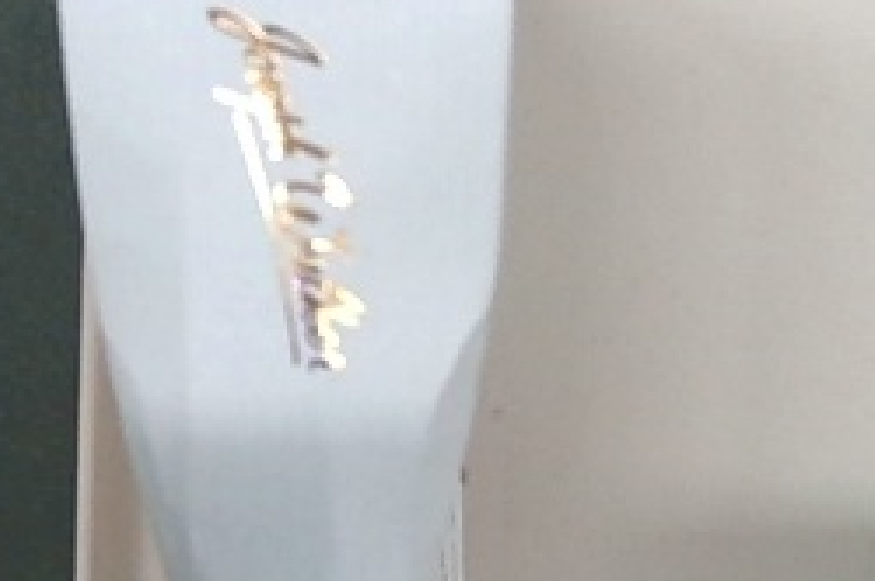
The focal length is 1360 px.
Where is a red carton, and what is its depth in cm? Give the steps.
Position in the image: (302, 110)
Edges: (93, 304), (492, 293)
Size in pixels = sqrt((492 - 93)**2 + (304 - 293)**2) = 399 px
Physical size ~ 3.6 cm
Depth = focal length * physical size / size in pixels = 1360 * 3.6 / 399 = 12.3 cm
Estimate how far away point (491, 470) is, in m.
0.26
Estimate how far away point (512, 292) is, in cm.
25.5
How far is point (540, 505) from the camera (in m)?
0.26
